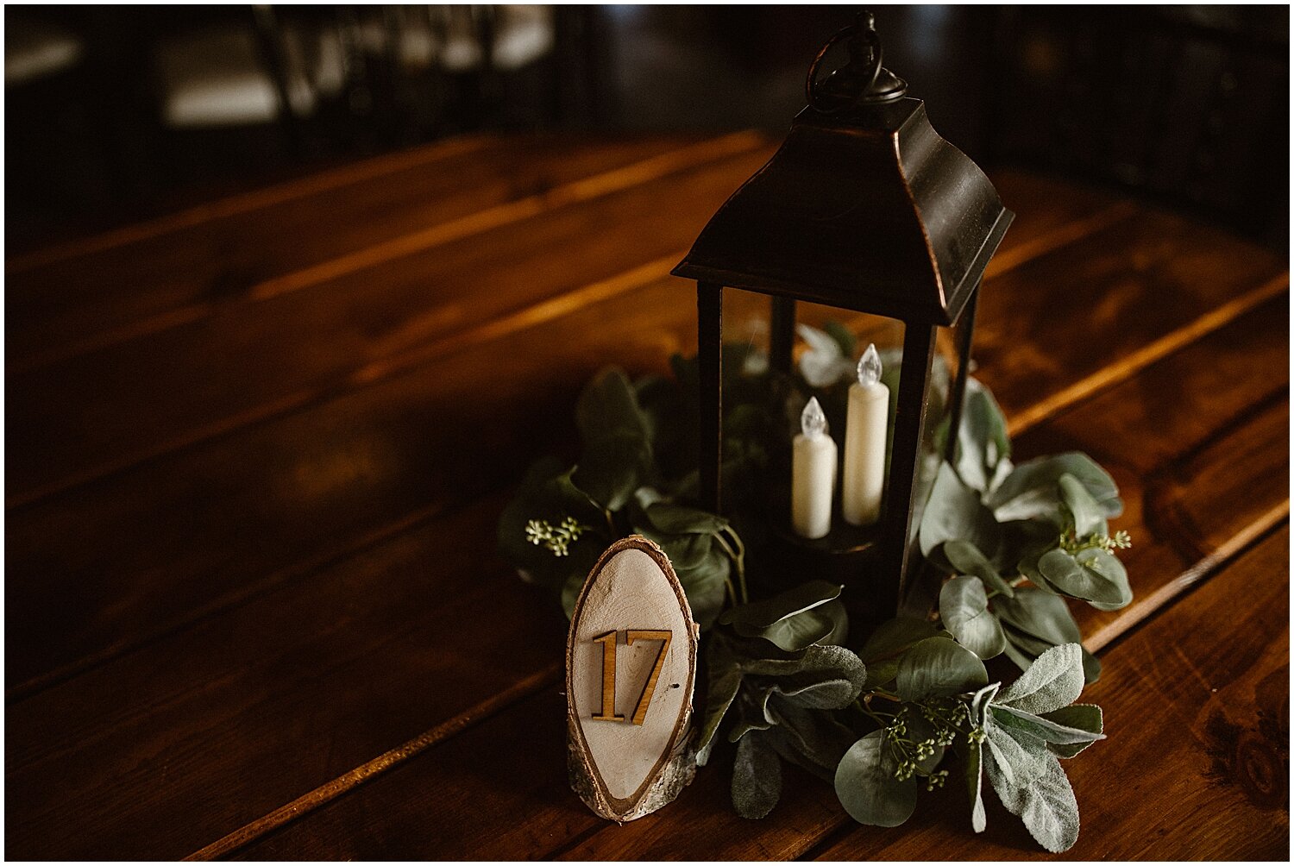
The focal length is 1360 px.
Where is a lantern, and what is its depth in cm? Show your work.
Position in the image: (854, 256)
Endpoints: (864, 13), (875, 609)
Size in the image = sqrt((875 - 864)^2 + (609 - 13)^2) = 596 px
Real size ≈ 30.5 cm
Distance from the camera = focal length * real size / size in the image = 1360 * 30.5 / 596 = 69.6 cm
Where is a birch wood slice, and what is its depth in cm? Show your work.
Position in the image: (629, 684)
Endpoints: (626, 818), (634, 536)
Size in the image = sqrt((634 - 626)^2 + (818 - 536)^2) = 282 px
Real size ≈ 15.7 cm
Distance from the camera = focal length * real size / size in the image = 1360 * 15.7 / 282 = 75.7 cm
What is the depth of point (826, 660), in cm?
75.8
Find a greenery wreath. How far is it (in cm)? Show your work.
Position in the image: (804, 628)
Endpoints: (550, 457), (1099, 716)
Size in the image = sqrt((1099 - 550)^2 + (716 - 457)^2) = 607 px
Real size ≈ 36.0 cm
Distance from the camera = focal length * real size / size in the image = 1360 * 36.0 / 607 = 80.7 cm
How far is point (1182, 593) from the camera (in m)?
0.90
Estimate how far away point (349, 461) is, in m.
1.05
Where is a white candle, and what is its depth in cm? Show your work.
Position in the image: (866, 443)
Endpoints: (861, 524), (871, 346)
Size in the image = sqrt((871 - 861)^2 + (524 - 346)^2) = 178 px
Real size ≈ 10.4 cm
Distance from the camera = focal length * real size / size in the image = 1360 * 10.4 / 178 = 79.5 cm
